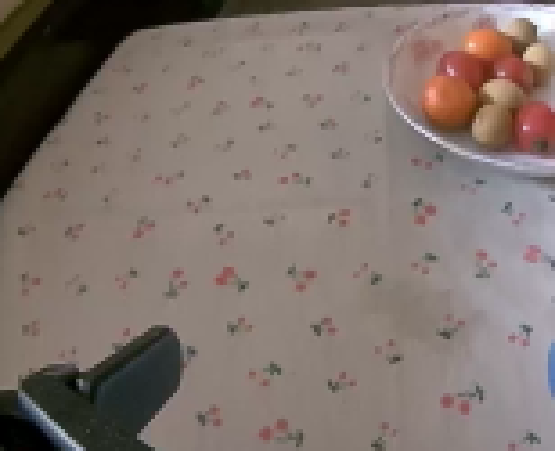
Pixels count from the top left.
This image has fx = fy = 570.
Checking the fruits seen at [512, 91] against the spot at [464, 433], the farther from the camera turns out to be the fruits seen at [512, 91].
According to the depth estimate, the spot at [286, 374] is 10 in from the camera.
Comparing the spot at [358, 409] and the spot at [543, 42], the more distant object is the spot at [543, 42].
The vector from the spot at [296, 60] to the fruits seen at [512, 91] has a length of 7 in.
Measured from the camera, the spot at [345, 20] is 18 in away.
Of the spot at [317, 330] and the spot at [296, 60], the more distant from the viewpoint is the spot at [296, 60].
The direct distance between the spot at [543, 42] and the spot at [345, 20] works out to 7 in.
